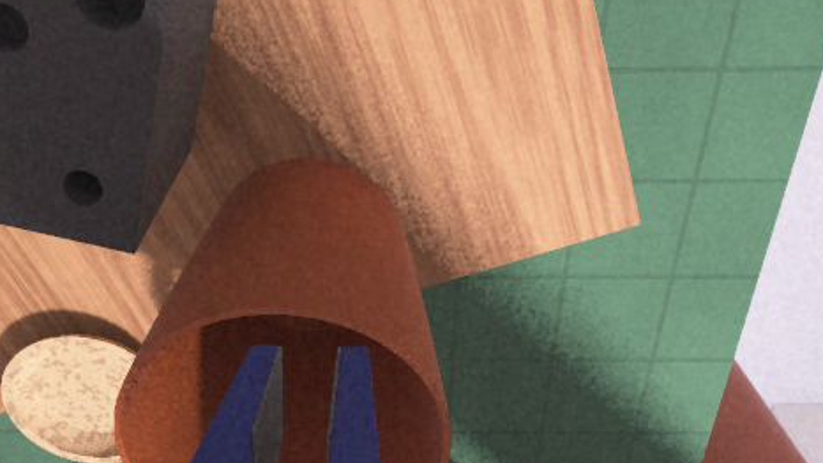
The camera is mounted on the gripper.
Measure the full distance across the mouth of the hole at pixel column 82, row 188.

approx. 11 mm

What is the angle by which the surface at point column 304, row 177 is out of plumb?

approx. 5°

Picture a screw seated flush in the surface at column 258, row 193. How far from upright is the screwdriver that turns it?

approx. 85°

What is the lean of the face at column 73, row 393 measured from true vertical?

approx. 90°

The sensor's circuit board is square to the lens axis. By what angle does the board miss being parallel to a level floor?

approx. 30°

